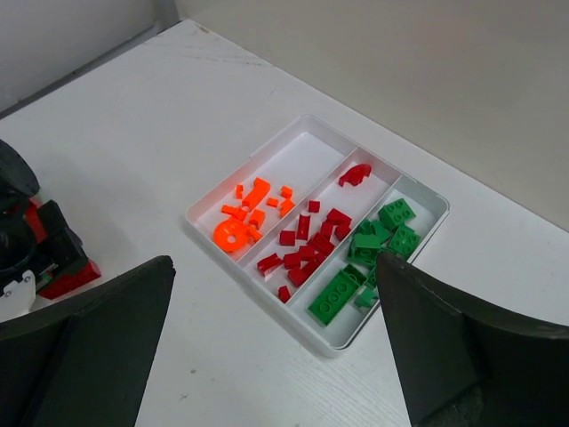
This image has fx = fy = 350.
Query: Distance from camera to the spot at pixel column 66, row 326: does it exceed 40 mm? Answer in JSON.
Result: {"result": true}
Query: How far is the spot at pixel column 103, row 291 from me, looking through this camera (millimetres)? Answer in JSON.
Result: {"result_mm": 101}
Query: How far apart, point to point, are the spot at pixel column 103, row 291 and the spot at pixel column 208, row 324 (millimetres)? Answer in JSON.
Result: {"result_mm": 347}
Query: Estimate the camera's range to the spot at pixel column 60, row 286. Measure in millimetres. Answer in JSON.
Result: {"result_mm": 416}
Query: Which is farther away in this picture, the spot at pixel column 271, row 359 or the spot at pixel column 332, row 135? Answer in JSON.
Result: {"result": "spot at pixel column 332, row 135"}
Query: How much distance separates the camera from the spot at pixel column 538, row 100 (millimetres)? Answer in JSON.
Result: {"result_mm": 430}
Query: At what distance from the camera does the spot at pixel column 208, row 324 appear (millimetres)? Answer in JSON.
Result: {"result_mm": 428}
